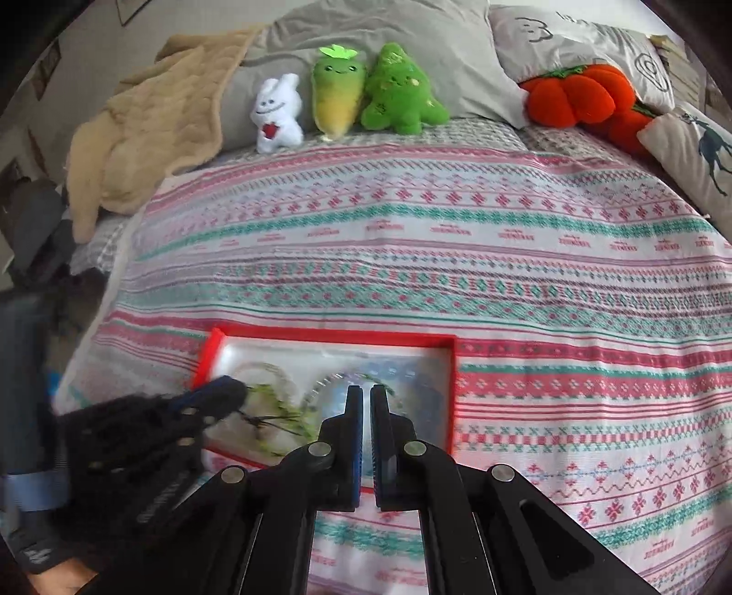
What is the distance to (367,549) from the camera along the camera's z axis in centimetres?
14.0

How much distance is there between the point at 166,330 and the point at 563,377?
1.290 feet

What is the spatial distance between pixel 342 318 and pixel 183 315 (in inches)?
7.85

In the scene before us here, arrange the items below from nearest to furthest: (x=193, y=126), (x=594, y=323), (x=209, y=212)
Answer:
(x=594, y=323) < (x=209, y=212) < (x=193, y=126)

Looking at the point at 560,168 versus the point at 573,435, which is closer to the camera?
the point at 573,435

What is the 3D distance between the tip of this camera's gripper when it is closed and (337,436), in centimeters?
4.1

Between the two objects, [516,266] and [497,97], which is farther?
[497,97]

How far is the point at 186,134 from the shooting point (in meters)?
0.520

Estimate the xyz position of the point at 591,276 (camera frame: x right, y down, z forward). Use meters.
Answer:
(0.231, -0.047, 0.220)

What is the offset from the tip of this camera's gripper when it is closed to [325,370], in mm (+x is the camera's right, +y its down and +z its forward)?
(-28, -4, 54)

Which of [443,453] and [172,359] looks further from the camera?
[172,359]

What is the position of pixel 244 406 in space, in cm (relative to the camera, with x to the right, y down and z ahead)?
(-8.5, 5.8, 17.5)

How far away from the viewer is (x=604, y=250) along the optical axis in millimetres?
221

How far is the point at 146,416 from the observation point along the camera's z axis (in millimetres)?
120

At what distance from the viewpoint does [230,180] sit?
0.388 meters

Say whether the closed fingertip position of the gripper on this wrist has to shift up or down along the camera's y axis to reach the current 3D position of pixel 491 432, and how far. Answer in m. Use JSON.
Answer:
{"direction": "down", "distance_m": 0.040}

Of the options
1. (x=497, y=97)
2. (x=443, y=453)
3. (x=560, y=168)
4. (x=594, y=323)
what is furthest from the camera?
(x=497, y=97)

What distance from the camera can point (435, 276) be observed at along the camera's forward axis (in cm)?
24.6

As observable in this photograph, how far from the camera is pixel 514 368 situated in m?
0.188

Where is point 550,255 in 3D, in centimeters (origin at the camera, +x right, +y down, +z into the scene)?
(19.0, -6.9, 24.2)

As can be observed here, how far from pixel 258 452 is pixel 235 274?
0.659ft

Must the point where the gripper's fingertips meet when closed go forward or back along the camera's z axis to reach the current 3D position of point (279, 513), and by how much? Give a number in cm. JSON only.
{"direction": "back", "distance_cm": 7.6}

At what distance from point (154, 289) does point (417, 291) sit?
1.172 feet

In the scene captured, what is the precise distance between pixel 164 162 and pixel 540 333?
36.07 inches

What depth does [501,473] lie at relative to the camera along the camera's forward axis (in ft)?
0.211

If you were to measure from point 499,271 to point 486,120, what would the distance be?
506 millimetres

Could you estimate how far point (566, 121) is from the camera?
15.49 inches
